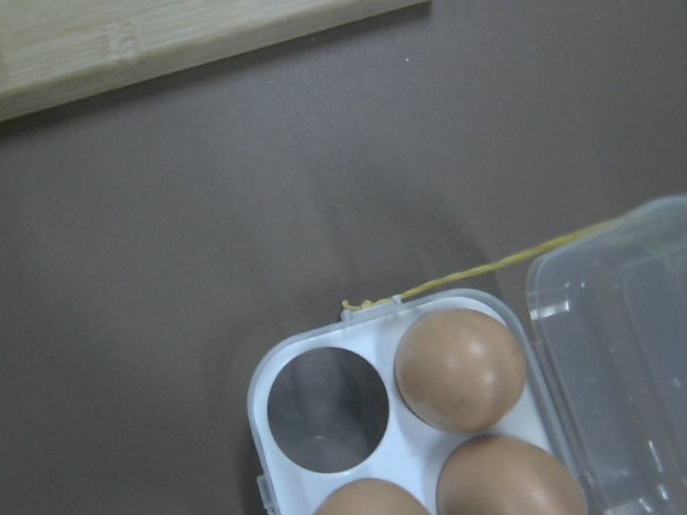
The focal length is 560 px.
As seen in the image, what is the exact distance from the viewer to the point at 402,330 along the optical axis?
0.657 ft

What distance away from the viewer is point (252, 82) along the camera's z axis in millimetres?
247

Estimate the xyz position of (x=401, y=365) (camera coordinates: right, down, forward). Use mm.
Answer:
(20, 37, 192)

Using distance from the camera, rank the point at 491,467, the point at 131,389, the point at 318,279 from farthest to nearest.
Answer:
the point at 318,279 → the point at 131,389 → the point at 491,467

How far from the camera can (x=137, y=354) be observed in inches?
8.40

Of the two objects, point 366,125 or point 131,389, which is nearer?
point 131,389

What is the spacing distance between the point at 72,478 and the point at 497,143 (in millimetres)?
223

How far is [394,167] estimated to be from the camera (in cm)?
24.9

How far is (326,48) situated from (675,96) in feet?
0.574

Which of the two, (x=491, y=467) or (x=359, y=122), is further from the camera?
(x=359, y=122)

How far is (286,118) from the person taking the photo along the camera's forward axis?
246 millimetres

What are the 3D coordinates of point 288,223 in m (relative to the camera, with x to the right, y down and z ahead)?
(-0.023, -0.014, 0.235)

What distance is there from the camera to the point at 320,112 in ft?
0.818

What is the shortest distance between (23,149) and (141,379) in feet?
0.344

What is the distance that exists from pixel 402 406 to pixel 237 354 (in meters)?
0.068

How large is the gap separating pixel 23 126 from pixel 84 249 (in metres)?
0.058

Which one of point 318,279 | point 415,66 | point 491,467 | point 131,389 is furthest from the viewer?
point 415,66

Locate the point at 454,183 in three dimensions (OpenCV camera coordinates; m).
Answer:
(0.049, -0.033, 0.252)

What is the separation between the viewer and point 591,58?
11.00 inches

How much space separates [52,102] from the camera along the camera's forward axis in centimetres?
22.6

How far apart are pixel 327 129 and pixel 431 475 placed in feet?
0.486

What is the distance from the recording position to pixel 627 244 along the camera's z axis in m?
0.177

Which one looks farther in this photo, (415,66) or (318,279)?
(415,66)
